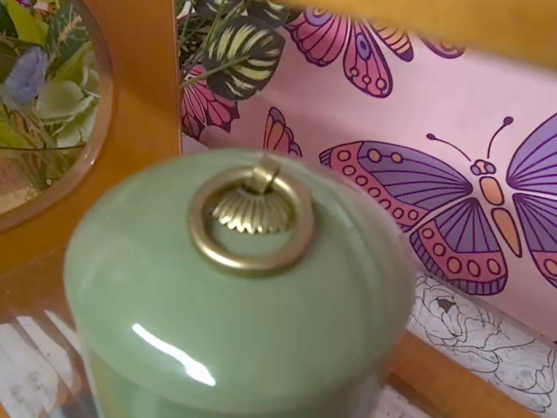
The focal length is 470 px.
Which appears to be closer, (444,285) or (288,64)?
(444,285)

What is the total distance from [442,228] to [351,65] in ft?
0.56

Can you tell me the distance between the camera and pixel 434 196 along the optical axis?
0.47m

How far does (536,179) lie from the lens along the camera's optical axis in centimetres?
40.7

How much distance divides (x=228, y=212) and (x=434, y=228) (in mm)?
416

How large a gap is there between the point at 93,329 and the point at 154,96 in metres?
0.15

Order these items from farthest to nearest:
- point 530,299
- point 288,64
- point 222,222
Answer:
point 288,64 → point 530,299 → point 222,222

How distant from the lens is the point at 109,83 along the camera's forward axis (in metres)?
0.20

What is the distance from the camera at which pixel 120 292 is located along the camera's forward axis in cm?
8.9

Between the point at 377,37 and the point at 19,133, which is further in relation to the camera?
the point at 377,37

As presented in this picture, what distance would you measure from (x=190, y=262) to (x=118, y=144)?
0.477 ft

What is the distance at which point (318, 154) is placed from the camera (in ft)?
1.78

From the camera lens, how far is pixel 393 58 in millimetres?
450

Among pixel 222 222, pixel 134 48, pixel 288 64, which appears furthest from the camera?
pixel 288 64

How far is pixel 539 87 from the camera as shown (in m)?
0.39

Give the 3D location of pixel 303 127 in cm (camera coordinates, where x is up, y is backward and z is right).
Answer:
(8.4, -54.5, 2.5)

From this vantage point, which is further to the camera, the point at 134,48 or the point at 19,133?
the point at 19,133

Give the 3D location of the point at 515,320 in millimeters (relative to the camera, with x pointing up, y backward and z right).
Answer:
(-95, -444, 211)

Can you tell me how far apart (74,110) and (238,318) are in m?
0.24

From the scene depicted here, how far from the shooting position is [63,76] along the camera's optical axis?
0.900ft

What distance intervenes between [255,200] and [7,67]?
0.22 m

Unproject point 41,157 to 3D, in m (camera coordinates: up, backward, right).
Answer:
(0.028, -0.273, -0.144)

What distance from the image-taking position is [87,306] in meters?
0.09
